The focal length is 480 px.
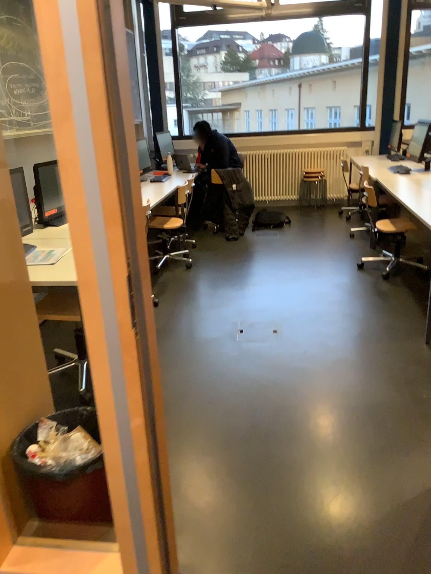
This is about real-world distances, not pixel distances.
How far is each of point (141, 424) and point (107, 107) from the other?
0.80 meters

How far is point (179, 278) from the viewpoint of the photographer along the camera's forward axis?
4363 millimetres

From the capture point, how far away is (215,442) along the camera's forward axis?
2.20 m

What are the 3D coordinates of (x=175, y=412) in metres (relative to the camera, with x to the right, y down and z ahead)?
(-0.20, 0.68, 2.45)

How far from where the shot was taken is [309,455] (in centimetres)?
209

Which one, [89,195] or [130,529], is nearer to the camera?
[89,195]

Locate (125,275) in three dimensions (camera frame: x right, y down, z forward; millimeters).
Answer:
(-214, -12, 1151)

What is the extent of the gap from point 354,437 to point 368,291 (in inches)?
74.2

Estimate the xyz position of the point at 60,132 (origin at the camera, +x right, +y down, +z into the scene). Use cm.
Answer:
(-35, -34, 108)

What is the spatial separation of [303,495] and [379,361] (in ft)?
3.89

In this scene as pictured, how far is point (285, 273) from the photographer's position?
433 cm

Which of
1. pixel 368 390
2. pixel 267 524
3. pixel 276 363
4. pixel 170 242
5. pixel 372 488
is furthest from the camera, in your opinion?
pixel 170 242

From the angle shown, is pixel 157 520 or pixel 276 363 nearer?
pixel 157 520

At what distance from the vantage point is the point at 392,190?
4078 millimetres

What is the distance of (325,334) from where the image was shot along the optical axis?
318 cm

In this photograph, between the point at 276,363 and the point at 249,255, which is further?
the point at 249,255

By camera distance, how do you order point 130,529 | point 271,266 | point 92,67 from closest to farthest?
1. point 92,67
2. point 130,529
3. point 271,266

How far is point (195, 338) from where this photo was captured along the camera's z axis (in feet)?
10.6

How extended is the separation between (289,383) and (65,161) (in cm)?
192

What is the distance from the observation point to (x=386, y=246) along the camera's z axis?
4.28 meters

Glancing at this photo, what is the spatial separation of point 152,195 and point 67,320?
2.30 metres

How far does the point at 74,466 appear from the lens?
1640mm

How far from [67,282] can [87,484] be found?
42.7 inches
